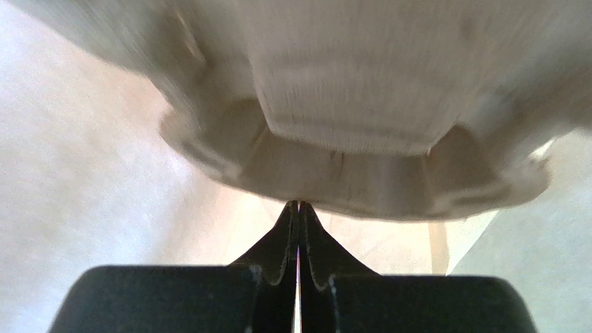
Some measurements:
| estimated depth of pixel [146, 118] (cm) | 16.3 |
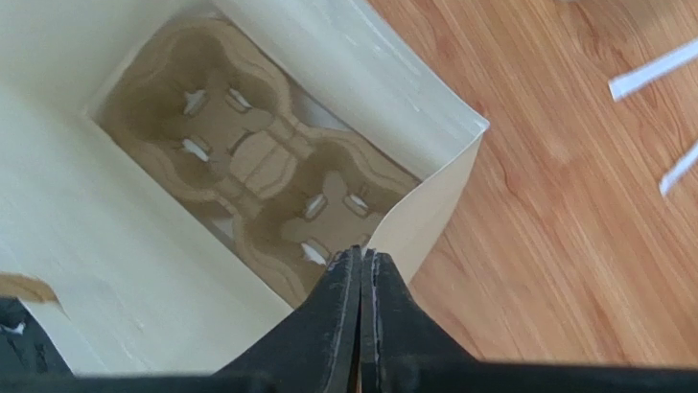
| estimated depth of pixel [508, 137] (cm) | 45.1 |
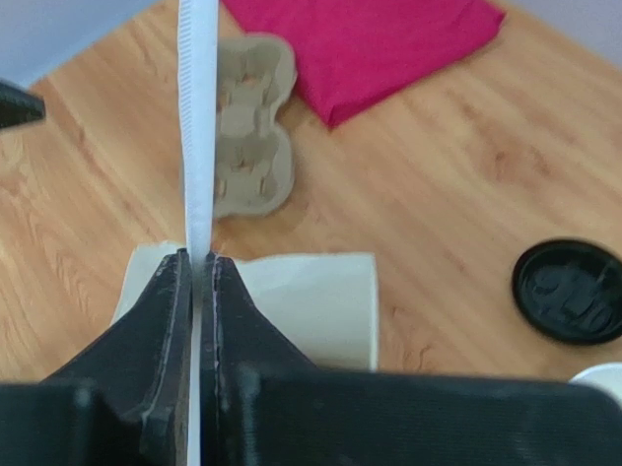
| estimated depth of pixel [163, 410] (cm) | 6.7 |
